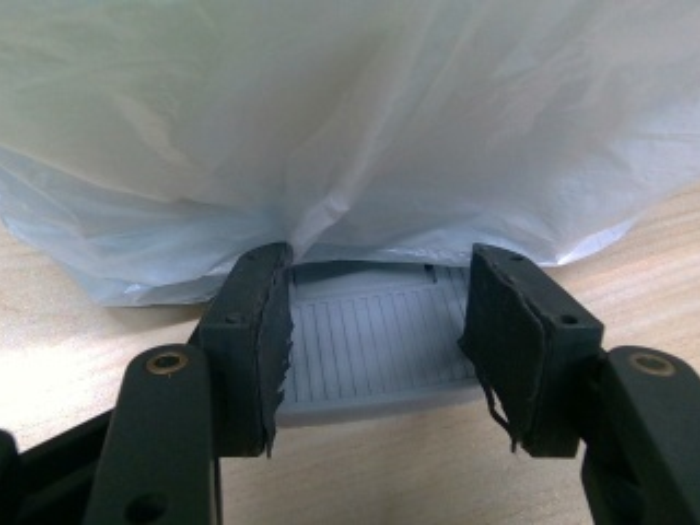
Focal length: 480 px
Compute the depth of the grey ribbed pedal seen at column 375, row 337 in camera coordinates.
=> about 4.2 in
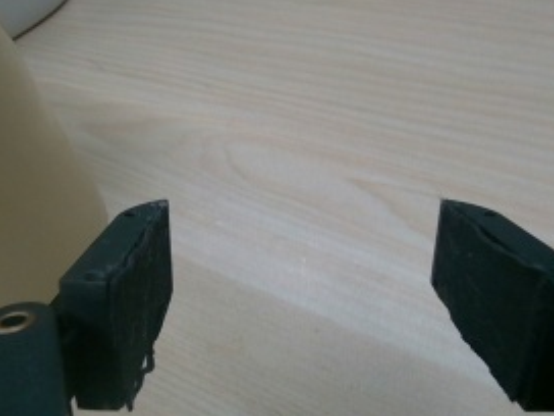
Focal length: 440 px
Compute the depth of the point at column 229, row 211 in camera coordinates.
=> about 8.1 in
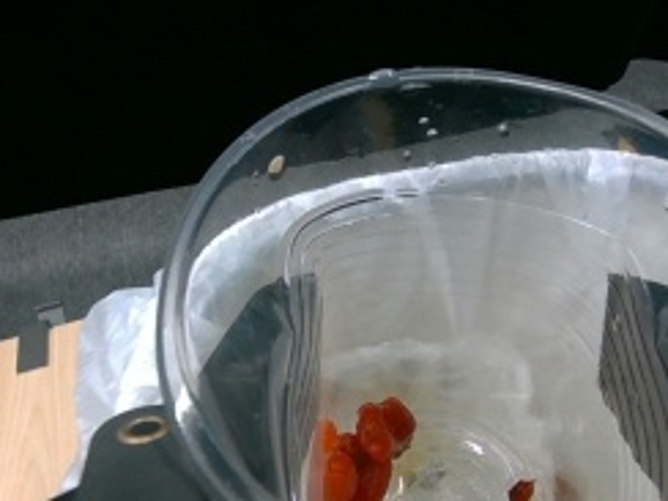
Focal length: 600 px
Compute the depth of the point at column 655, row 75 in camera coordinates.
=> about 61.5 in
